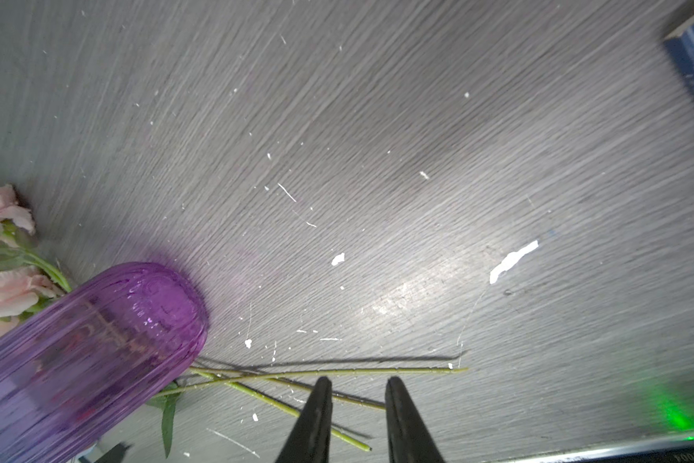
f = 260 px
Input: What about the stem at pixel (240, 387), within 6 in of the jaw tips? Answer yes or no.
Output: No
Input: What about the purple vase, within 10 in of the jaw tips? Answer yes or no.
Output: Yes
